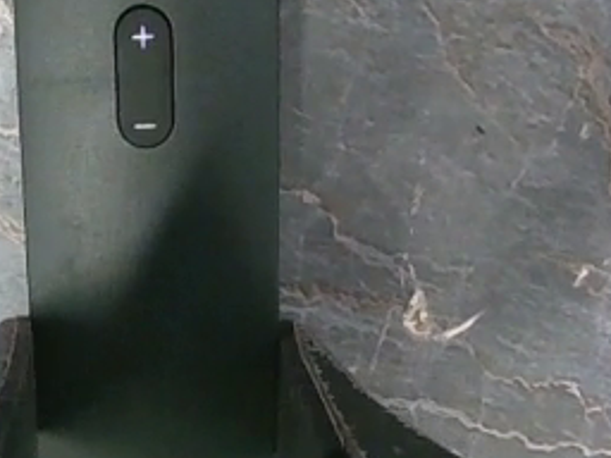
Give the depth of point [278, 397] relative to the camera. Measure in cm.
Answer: I'd say 14.9 cm.
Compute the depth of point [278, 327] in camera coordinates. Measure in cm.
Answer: About 14.4 cm from the camera.
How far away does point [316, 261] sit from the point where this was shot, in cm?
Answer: 15.2 cm from the camera.
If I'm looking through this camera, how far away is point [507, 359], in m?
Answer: It's 0.157 m away.
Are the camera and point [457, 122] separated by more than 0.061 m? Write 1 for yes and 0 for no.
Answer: 1
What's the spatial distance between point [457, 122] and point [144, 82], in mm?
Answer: Somewhere around 50 mm.
